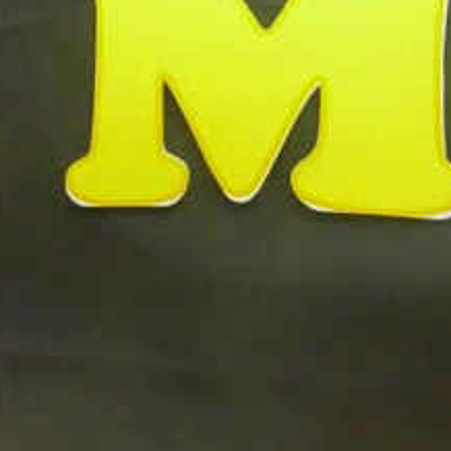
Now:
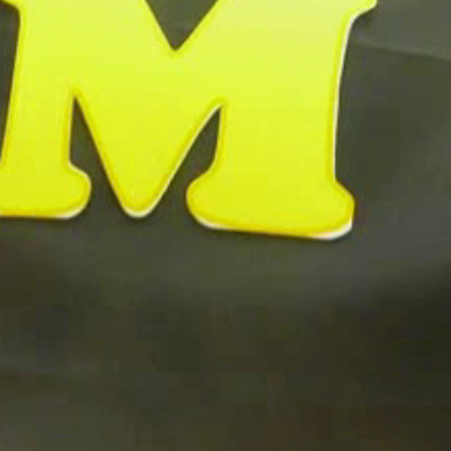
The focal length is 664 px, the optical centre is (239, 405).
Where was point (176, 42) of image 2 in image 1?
[266, 20]
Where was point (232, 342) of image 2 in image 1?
[347, 330]
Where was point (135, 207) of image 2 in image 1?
[237, 193]
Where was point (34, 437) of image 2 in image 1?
[144, 431]
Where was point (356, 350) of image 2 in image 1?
out of view
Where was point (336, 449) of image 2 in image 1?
out of view
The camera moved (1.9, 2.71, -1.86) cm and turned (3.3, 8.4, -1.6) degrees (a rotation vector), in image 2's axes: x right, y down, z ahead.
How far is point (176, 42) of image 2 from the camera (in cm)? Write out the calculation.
Same point in image 1: (266, 20)
Lens distortion: too large to triangulate
Depth ≈ 55.7 cm
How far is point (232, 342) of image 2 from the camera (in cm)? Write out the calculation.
Same point in image 1: (347, 330)
Lens distortion: too large to triangulate
Depth ≈ 66.2 cm
